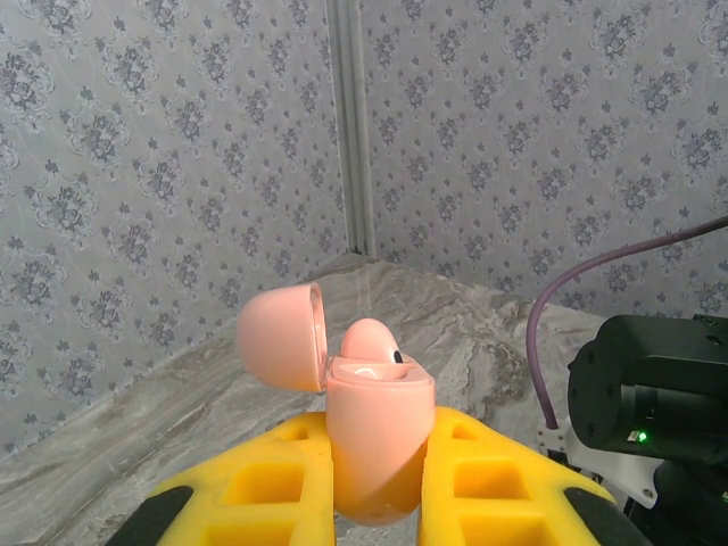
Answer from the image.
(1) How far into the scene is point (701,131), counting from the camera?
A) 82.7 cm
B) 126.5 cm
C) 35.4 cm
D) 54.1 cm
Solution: D)
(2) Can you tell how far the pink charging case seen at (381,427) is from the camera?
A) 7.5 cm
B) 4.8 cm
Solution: A)
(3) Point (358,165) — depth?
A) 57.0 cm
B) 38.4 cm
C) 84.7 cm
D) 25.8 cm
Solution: C)
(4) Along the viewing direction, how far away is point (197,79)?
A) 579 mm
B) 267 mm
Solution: A)
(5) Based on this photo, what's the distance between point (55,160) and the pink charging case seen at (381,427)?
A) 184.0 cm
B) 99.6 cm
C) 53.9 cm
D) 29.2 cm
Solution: C)
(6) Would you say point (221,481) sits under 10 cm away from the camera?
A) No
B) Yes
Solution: B)
